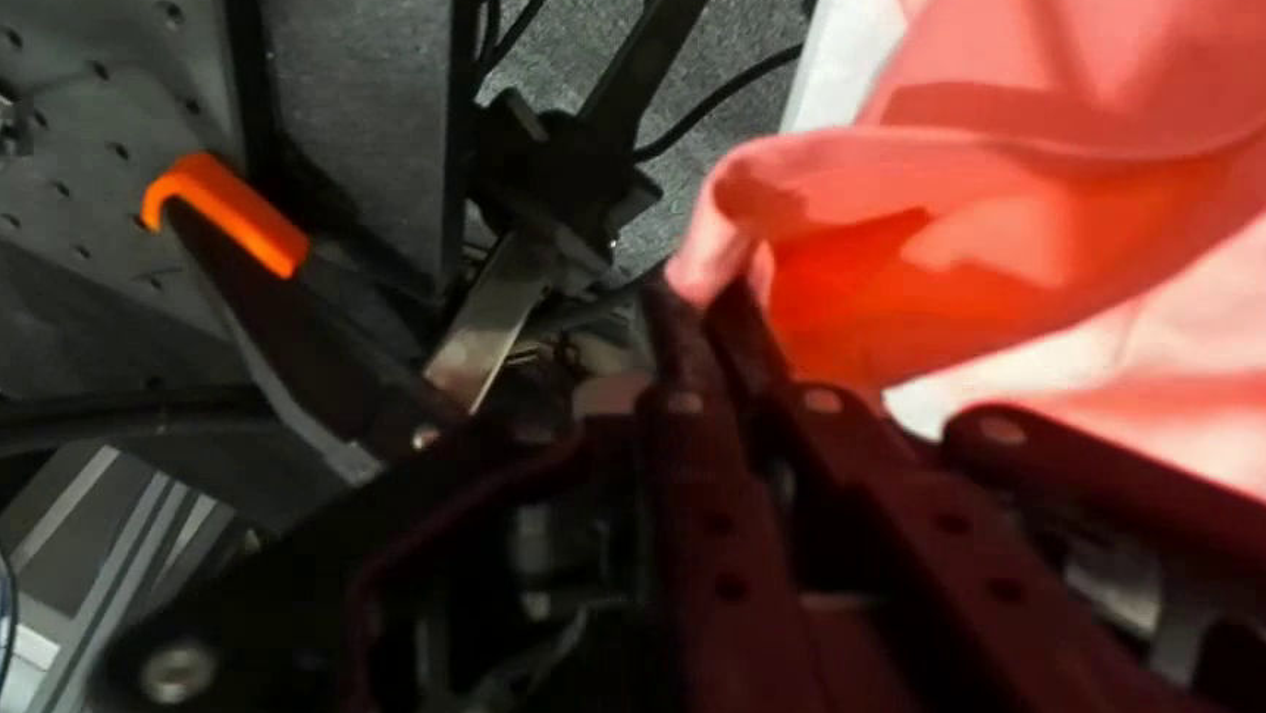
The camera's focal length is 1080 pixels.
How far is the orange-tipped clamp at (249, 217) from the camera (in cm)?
24.4
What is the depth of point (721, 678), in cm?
7.6
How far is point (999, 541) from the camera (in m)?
0.095
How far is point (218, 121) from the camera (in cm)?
24.0
